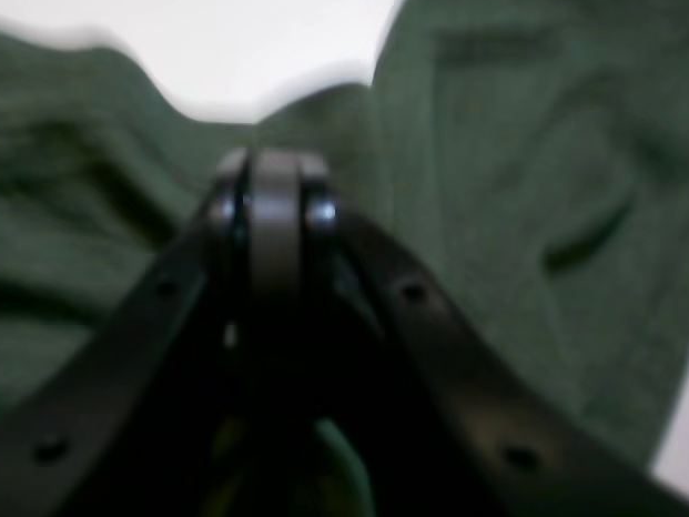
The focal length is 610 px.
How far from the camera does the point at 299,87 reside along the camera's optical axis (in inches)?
7.80

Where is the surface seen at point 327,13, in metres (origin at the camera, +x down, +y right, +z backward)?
(-0.086, -0.006, -0.210)

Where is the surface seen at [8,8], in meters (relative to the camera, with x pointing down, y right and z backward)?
(-0.087, -0.116, -0.196)

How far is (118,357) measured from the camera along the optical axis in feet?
0.230

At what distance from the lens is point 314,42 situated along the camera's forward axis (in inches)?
8.08

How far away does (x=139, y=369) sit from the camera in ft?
0.223

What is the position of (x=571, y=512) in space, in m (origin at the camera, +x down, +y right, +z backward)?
(0.021, 0.019, -0.054)

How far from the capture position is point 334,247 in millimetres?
98

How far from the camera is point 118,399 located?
63 mm

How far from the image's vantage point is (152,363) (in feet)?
0.226

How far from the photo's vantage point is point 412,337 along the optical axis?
75 mm

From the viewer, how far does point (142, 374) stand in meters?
0.067
